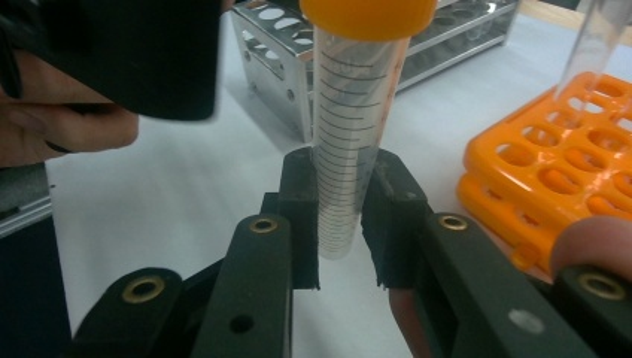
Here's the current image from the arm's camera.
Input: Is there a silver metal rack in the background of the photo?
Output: Yes, a silver metal rack is in the background.
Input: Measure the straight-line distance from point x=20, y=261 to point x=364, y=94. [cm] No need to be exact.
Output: 31 cm
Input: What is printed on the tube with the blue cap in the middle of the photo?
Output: Its cap is orange, not blue; it has graduation lines.
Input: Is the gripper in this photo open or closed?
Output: Closed around an object
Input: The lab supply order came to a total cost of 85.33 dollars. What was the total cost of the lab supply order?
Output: The order cost 85.33 dollars in total.
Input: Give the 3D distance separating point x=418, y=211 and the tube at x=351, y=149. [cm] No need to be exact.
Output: 2 cm
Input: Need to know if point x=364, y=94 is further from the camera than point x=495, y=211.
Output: no
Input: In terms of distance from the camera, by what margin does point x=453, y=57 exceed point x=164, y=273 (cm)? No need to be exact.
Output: 24 cm
